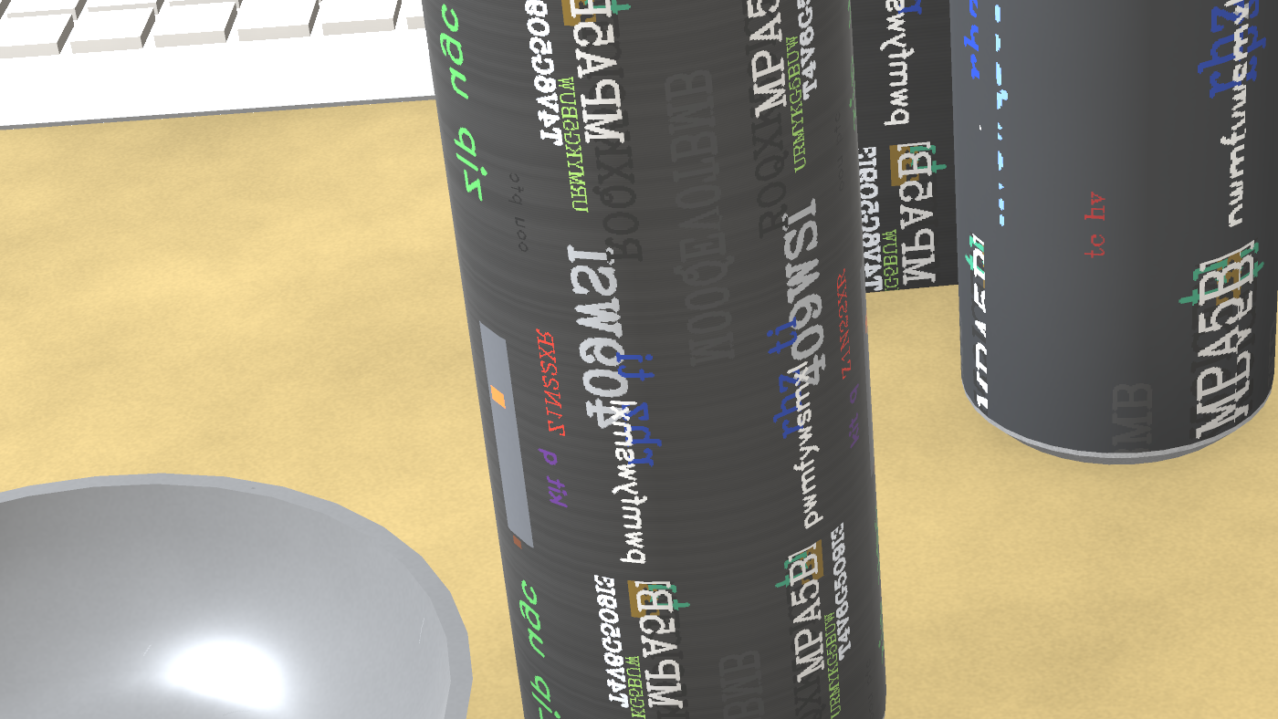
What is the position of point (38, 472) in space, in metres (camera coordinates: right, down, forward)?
(-0.106, 0.020, 0.464)

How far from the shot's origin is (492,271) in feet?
1.08

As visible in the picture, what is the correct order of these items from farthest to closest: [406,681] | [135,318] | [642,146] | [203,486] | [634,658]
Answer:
[135,318]
[203,486]
[406,681]
[634,658]
[642,146]

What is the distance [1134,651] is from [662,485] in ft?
0.32

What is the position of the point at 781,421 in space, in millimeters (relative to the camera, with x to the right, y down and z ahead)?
(18, 8, 333)

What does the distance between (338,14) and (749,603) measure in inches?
10.89

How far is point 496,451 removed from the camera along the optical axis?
0.35 m

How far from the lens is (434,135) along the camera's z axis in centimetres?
56.7

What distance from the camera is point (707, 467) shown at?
0.33m

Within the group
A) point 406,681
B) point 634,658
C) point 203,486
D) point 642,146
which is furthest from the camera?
point 203,486

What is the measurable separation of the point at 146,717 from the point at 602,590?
8.9 centimetres

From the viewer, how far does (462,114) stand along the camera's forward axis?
1.046 ft

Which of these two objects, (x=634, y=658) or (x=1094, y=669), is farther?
(x=1094, y=669)

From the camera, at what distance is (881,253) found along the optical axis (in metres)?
0.49

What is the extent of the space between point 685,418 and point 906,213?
16.4 cm

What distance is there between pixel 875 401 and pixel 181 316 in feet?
0.46

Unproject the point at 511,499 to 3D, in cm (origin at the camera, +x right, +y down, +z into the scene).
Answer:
(-1.7, 1.9, 34.9)

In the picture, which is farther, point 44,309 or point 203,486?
point 44,309

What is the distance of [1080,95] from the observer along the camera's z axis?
39.8 cm

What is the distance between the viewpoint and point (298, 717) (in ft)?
1.27

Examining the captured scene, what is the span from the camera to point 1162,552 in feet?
1.36

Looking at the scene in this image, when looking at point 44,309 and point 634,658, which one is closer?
point 634,658
